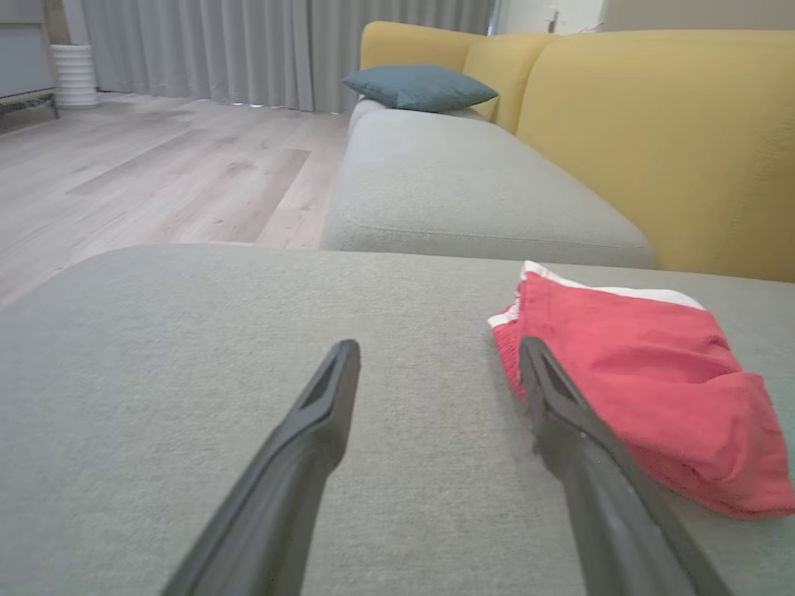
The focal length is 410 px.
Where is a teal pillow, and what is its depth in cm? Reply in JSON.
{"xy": [416, 84], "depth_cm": 152.4}
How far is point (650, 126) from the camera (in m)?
0.78
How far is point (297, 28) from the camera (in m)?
3.00
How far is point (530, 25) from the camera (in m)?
2.28
